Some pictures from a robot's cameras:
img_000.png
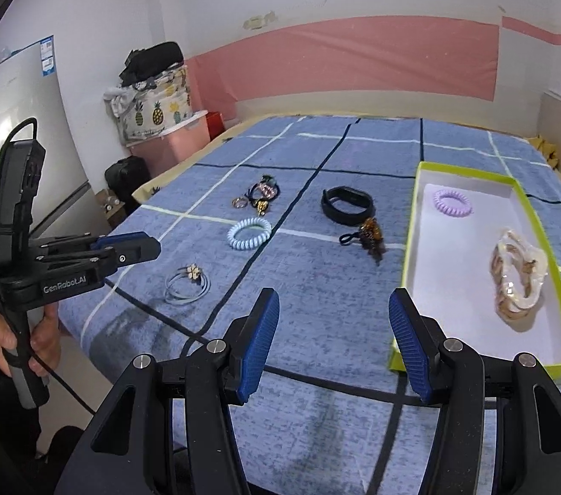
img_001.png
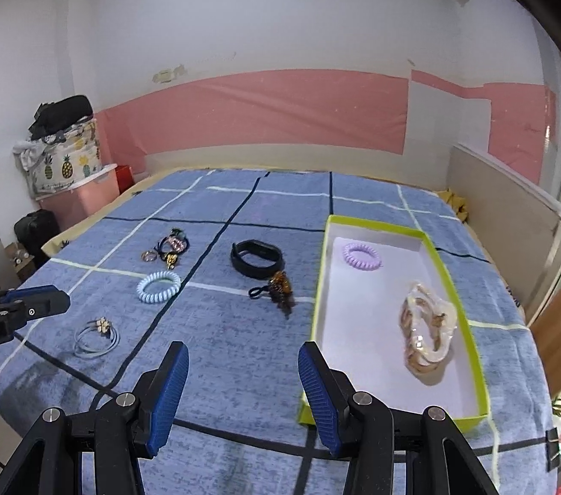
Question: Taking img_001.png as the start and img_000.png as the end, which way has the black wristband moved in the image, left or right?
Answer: right

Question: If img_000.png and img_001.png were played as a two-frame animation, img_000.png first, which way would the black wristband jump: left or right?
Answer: left

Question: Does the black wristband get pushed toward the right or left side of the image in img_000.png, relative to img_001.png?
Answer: right

